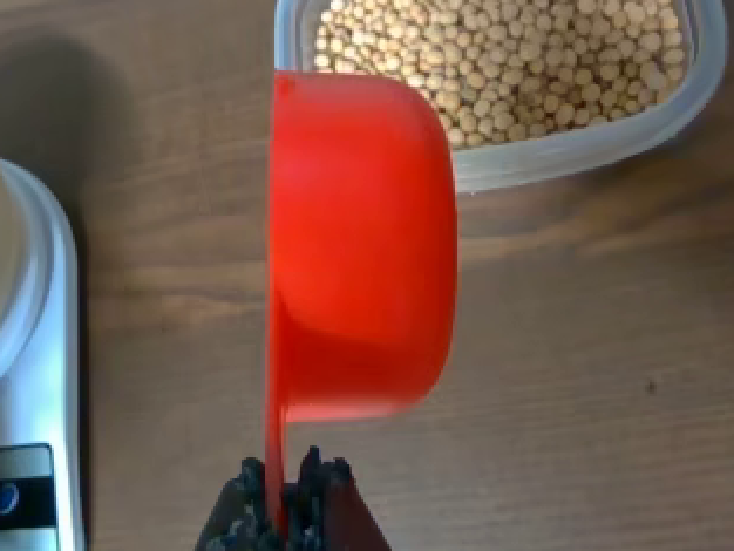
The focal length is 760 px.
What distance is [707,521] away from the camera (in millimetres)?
299

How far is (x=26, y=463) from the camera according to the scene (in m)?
0.344

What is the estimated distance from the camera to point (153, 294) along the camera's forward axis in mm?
373

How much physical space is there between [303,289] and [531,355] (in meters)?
0.248

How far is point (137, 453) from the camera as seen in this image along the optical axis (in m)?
0.355

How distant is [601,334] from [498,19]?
13.2 cm

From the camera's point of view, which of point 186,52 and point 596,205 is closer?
point 596,205

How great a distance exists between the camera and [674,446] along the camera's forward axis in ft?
1.008

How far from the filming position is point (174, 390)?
14.12 inches

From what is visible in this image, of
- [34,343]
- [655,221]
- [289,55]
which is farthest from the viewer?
[34,343]

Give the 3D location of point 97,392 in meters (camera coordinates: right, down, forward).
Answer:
(-0.135, 0.059, 0.367)

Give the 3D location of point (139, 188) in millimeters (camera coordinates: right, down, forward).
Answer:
(-120, -46, 389)

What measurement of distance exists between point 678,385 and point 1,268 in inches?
11.28

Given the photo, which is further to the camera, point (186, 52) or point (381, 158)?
point (186, 52)

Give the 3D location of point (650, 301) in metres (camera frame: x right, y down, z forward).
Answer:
(0.112, 0.010, 0.322)

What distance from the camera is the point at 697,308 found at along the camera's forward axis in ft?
1.041

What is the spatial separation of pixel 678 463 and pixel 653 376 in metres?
0.033

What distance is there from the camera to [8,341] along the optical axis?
0.345m

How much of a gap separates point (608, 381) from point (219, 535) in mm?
267

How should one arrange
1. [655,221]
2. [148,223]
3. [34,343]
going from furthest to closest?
[148,223] → [34,343] → [655,221]

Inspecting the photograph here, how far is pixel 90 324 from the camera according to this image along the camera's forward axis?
0.377m

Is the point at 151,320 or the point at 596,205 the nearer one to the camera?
the point at 596,205

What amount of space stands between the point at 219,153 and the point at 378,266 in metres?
0.305
